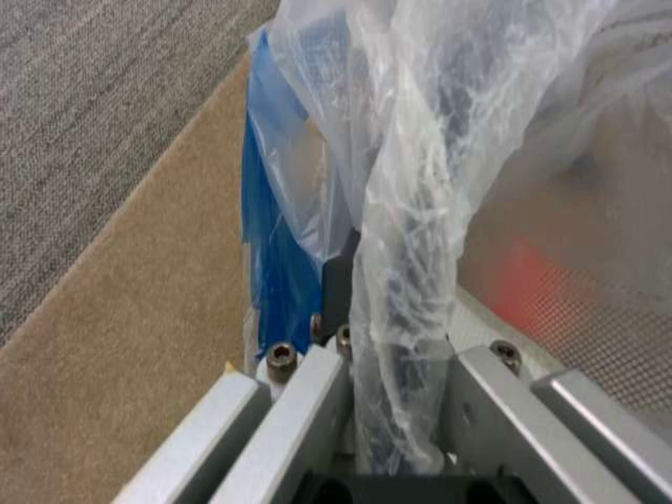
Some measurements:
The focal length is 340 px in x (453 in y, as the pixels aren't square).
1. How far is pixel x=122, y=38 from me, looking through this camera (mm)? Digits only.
479
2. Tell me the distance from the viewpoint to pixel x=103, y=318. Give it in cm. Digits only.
39.2
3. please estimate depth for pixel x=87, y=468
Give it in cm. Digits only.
35.7
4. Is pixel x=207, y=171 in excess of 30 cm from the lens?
yes
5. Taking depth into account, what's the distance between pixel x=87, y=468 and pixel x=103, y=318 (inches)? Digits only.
4.7
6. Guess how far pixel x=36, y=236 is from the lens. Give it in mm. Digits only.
398
